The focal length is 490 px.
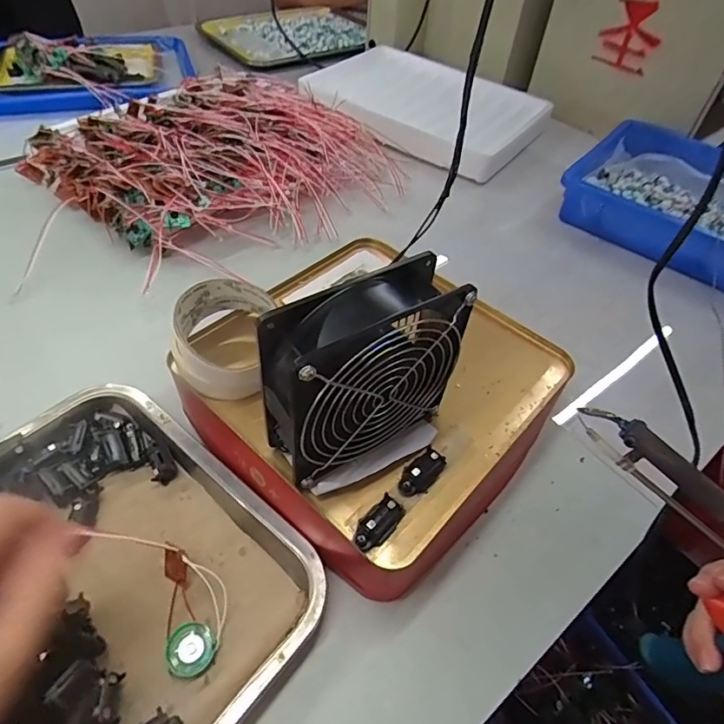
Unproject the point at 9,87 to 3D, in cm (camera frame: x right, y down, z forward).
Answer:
(-53.7, -41.9, 74.9)

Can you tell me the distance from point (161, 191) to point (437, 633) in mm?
483

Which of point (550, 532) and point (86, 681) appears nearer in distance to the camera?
point (86, 681)

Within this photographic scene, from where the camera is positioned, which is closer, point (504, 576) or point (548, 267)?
point (504, 576)

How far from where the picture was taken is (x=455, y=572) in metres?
0.35

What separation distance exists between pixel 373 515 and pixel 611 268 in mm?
488

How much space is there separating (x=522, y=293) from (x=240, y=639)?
641 mm

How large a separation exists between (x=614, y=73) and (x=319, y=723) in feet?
2.93

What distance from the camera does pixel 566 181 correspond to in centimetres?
61.1

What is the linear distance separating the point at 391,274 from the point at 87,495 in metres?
0.27

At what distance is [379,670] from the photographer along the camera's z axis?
309 millimetres

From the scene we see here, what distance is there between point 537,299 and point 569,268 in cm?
8.7

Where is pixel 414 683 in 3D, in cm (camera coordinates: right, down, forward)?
(3.3, 20.1, 30.7)

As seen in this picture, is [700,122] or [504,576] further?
[700,122]

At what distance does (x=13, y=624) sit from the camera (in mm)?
202

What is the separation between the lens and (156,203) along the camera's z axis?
0.52 m

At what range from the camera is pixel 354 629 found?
320mm

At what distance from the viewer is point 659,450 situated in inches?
10.04

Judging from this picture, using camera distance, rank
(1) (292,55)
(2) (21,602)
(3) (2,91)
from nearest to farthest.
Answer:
(2) (21,602)
(3) (2,91)
(1) (292,55)

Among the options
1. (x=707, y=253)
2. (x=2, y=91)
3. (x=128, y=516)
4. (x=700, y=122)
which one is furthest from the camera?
(x=2, y=91)

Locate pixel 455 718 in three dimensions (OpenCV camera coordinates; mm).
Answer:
(57, 216, 298)

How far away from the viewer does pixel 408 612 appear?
0.33 metres

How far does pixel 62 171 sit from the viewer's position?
0.56 m
